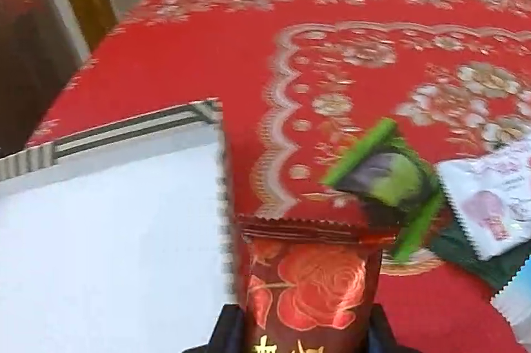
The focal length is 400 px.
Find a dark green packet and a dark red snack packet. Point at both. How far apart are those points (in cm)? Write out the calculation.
Dark green packet: at (397, 187), depth ≈ 19.5 cm
Dark red snack packet: at (311, 286), depth ≈ 10.7 cm
Offset across the image ≈ 5.7 cm
Depth offset = 19.5 − 10.7 = 8.8 cm
Straight-line distance = √(offset across the image² + depth offset²) = √(5.7² + 8.8²) = 10.5 cm
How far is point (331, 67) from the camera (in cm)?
31.9
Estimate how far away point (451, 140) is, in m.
0.26
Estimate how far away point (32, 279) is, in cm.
21.1
